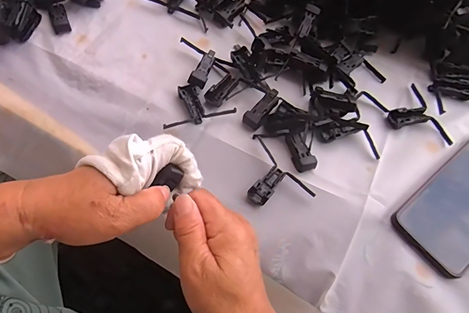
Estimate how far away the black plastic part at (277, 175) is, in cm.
37.0
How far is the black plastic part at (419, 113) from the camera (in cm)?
41.1
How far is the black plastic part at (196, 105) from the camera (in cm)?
40.6
